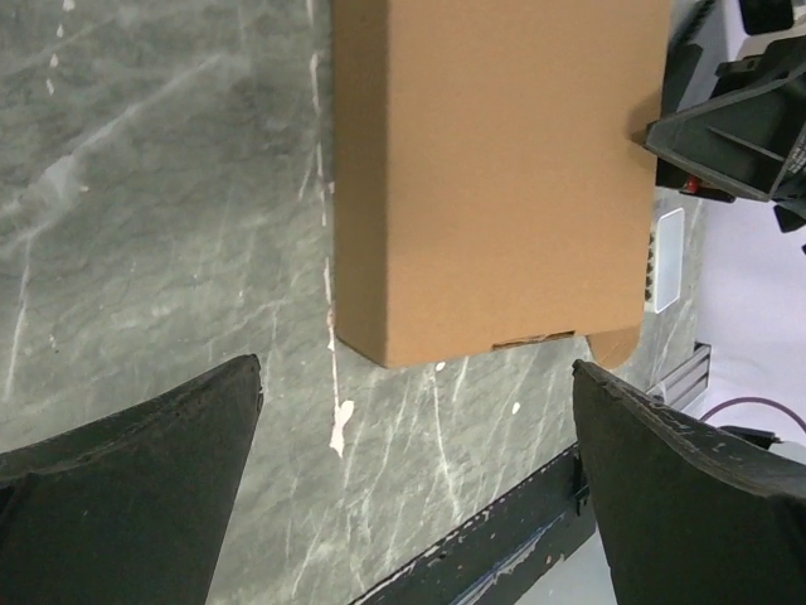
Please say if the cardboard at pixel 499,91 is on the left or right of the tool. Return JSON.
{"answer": "right"}
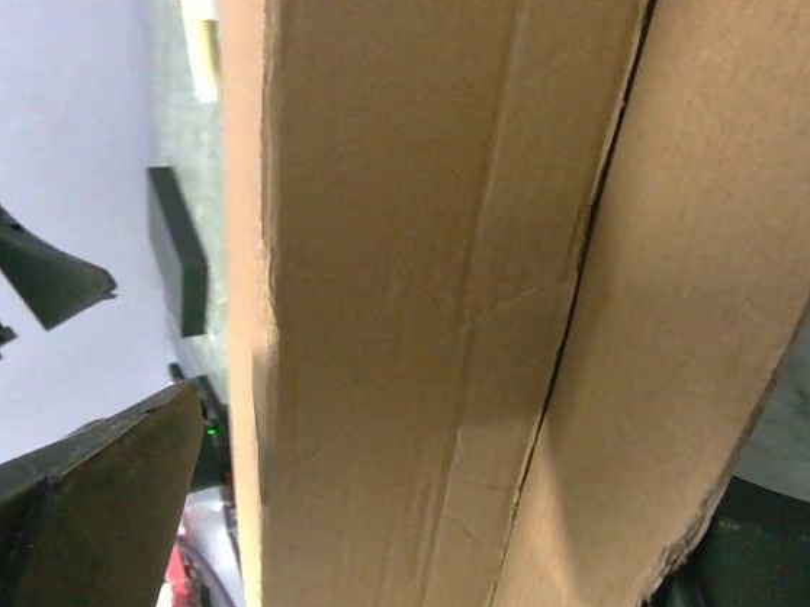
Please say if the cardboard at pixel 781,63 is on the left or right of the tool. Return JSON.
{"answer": "right"}
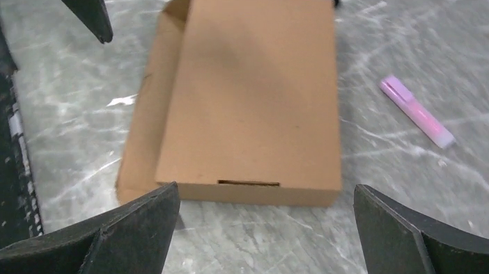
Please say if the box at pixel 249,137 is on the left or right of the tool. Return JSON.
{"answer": "left"}
